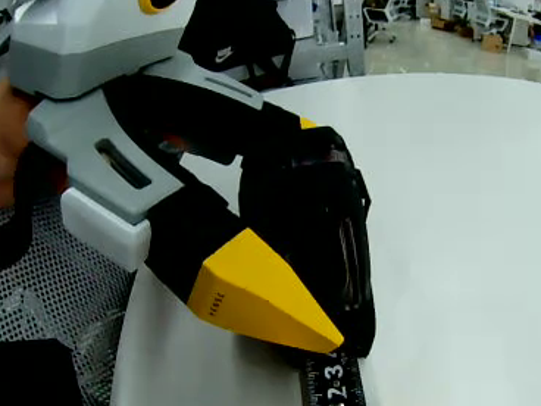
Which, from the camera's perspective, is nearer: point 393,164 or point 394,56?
point 393,164

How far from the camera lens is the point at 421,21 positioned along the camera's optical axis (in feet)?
12.957

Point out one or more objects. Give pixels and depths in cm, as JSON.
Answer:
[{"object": "case", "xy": [318, 219], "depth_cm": 11.4}]

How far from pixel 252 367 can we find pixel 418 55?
3502 mm

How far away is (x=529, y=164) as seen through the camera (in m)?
0.200

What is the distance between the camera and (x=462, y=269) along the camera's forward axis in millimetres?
147

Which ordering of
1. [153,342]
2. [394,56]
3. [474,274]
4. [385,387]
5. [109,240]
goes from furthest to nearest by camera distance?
[394,56] > [153,342] > [474,274] > [385,387] > [109,240]

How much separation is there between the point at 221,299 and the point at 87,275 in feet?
0.561

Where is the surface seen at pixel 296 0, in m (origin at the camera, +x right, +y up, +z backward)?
(0.042, 0.722, -0.940)

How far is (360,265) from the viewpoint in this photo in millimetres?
113

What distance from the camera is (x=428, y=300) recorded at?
0.141 meters

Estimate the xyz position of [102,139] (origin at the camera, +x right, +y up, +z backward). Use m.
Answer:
(-0.064, 0.026, -0.103)

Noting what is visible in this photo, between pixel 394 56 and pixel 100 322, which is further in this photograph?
pixel 394 56

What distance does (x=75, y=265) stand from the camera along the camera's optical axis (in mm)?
202

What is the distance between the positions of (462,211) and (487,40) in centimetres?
417.4

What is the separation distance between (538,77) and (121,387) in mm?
3784

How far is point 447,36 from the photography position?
134.06 inches

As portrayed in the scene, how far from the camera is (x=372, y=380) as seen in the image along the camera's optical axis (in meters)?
0.119
